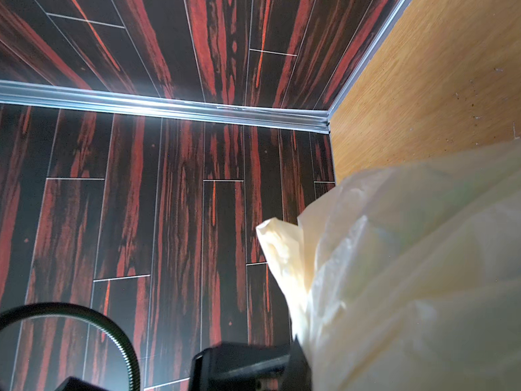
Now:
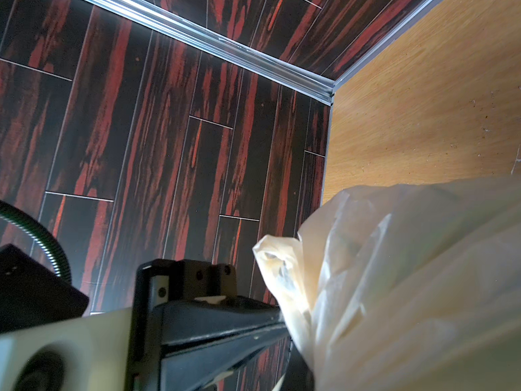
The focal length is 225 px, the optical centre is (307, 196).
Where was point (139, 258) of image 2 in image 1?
[180, 324]
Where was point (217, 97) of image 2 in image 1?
[225, 156]
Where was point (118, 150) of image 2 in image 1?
[148, 227]
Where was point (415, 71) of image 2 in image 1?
[395, 82]
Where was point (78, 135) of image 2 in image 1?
[114, 223]
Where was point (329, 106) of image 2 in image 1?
[328, 134]
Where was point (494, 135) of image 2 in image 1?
[485, 121]
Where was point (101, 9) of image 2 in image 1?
[119, 115]
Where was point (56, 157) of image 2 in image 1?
[99, 248]
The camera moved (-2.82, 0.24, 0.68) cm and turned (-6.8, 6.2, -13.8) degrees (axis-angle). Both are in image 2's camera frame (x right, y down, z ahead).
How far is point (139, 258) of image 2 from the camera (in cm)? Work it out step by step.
In image 1: (180, 324)
Lens distortion: small, but non-square pixels can throw off triangulation
Estimated depth ≈ 53.0 cm
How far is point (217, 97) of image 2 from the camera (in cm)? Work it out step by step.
In image 1: (225, 156)
Lens distortion: small, but non-square pixels can throw off triangulation
Estimated depth ≈ 61.6 cm
